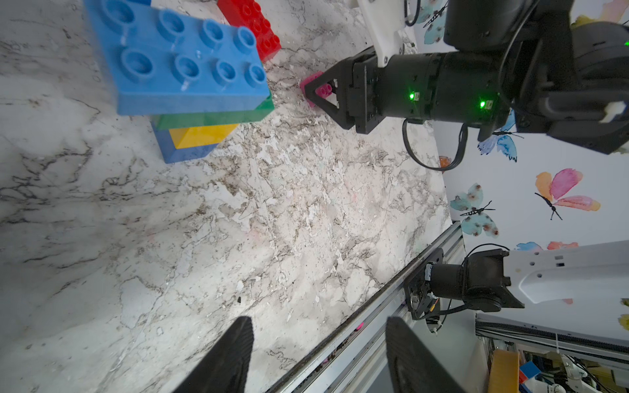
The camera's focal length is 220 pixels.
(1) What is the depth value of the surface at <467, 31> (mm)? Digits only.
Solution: 149
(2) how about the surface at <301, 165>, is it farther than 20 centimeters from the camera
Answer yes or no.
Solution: Yes.
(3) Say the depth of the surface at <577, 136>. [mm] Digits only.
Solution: 147
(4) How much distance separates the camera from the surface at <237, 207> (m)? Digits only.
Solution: 0.216
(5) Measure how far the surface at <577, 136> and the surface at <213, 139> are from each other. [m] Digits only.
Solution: 0.250
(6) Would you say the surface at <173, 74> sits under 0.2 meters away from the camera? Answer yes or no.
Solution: Yes.
